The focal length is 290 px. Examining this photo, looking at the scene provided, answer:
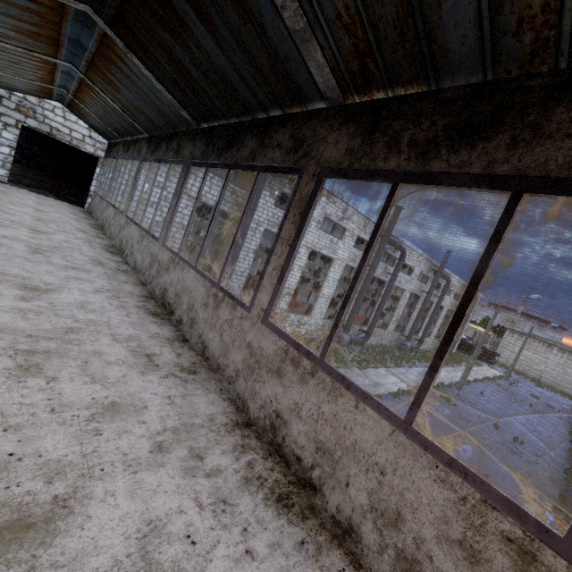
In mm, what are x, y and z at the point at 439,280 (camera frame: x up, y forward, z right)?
(750, 36938, 19796)

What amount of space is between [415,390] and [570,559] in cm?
2188

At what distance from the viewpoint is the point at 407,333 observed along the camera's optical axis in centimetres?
3656

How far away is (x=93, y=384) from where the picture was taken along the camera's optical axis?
7.41 feet

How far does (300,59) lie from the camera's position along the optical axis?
7.81 ft

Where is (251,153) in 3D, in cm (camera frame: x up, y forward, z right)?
(160, 346, -42)

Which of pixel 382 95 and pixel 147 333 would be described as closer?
pixel 382 95

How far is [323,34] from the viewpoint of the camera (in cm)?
207

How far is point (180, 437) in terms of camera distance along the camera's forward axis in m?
2.08

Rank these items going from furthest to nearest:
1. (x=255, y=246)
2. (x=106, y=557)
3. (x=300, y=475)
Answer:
(x=255, y=246) > (x=300, y=475) > (x=106, y=557)

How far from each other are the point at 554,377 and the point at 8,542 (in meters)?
76.7

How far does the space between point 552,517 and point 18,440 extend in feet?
60.1

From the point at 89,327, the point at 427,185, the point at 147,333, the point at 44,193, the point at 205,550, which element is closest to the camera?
the point at 205,550

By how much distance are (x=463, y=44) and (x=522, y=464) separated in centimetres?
2176

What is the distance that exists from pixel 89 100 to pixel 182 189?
5.50m

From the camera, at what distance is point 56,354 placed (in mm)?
2443

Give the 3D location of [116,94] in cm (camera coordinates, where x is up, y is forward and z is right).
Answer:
(395, 589, -349)

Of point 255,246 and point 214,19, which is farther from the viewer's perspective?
point 255,246

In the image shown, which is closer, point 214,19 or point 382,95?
point 382,95

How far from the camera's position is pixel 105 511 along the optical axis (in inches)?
56.4

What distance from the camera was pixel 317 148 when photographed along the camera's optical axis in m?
2.63

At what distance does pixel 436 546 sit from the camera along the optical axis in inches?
56.7

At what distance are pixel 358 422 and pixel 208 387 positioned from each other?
5.19ft
